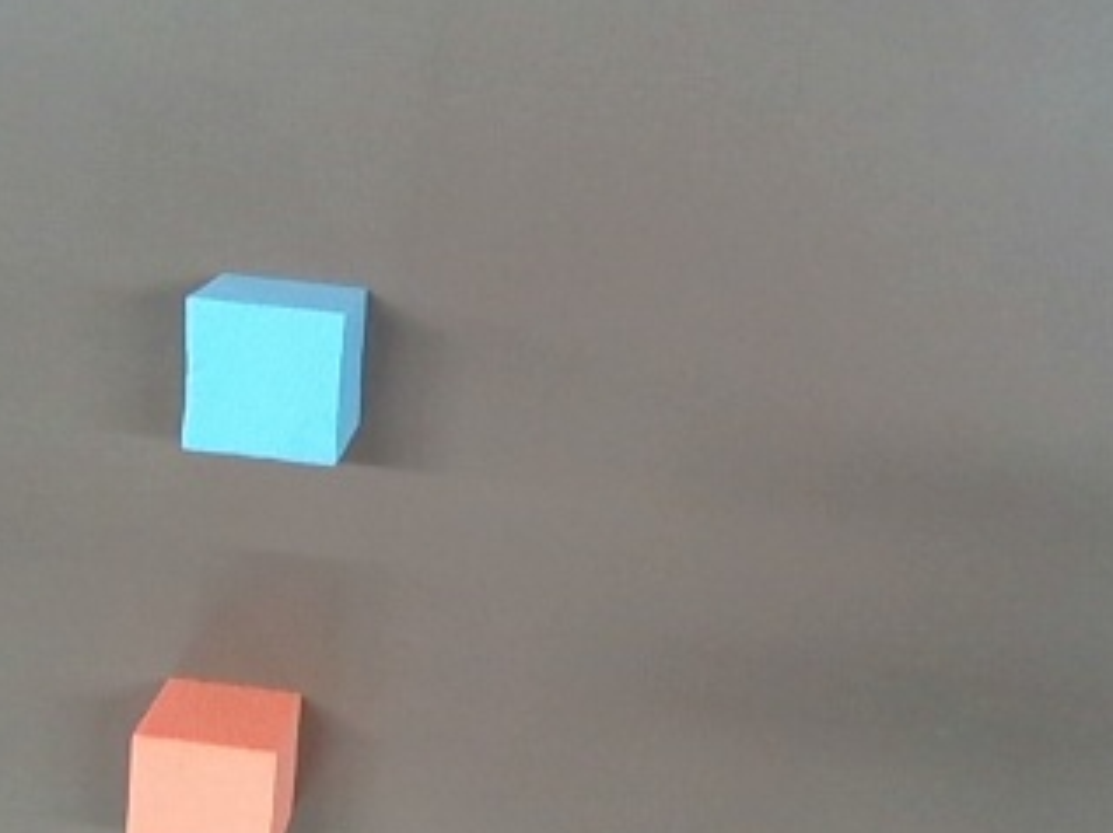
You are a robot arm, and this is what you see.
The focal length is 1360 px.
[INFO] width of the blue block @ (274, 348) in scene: 7 centimeters.
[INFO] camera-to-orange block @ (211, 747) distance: 56 centimeters.
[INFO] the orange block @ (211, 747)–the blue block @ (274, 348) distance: 17 centimeters.
